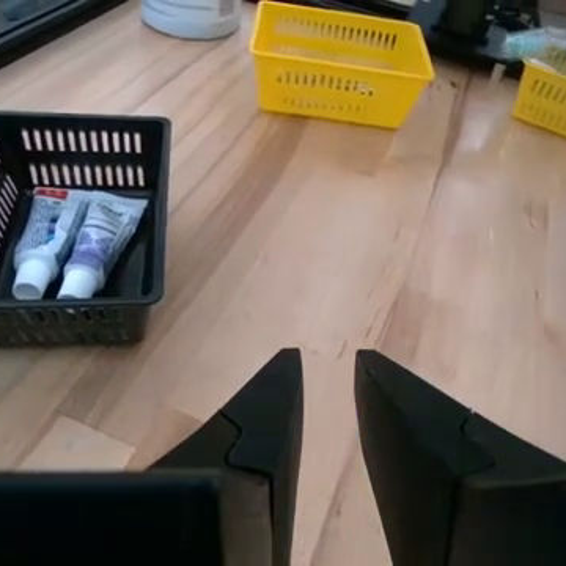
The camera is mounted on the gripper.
(1) Left/right offset of the black basket near x=33, y=150 with respect to the end effector in m? Use a full sentence.
Solution: Measured left/right from the fingertips, the black basket near x=33, y=150 sits 0.17 m to the left.
(2) How far apart are the jaw tips and the white toothpaste tube near x=102, y=236 in m? Reply in plain English.
Solution: Straight-line range from the fingertips to the white toothpaste tube near x=102, y=236: 0.22 m.
(3) Give me the range from the camera to the black basket near x=33, y=150. Measure in m. Use a full sentence.
Solution: Relative to the camera, the black basket near x=33, y=150 sits at a depth of 0.33 m.
